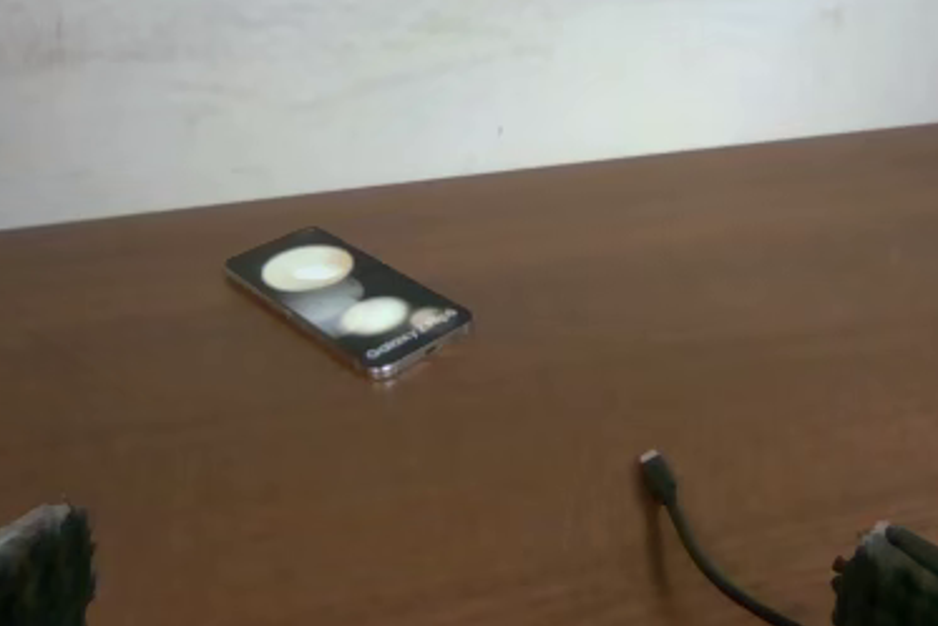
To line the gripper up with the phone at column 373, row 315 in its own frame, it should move 6.1 centimeters left and 14.6 centimeters down.
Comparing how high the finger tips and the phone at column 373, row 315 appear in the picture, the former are lower.
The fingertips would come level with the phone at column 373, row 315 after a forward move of 32.5 centimeters.
